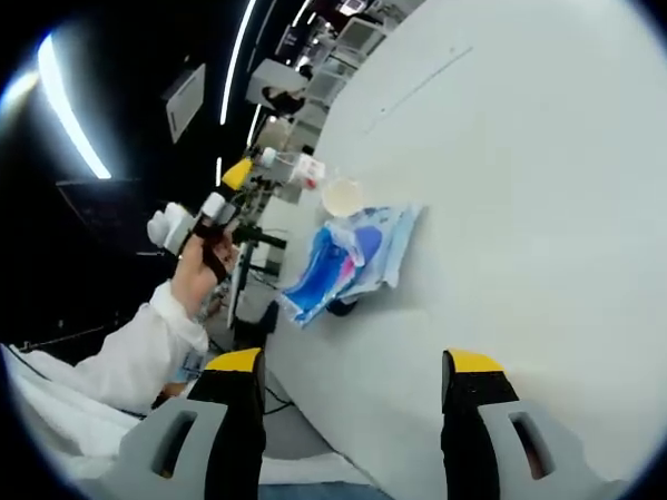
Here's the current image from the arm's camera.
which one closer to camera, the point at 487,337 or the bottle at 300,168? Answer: The point at 487,337
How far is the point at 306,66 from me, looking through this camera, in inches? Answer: 94.9in
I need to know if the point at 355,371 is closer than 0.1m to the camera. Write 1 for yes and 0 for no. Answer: 0
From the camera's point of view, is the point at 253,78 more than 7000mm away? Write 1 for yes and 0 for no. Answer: 0
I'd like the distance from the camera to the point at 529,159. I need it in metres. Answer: 0.128m
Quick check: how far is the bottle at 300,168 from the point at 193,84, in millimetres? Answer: 3446mm
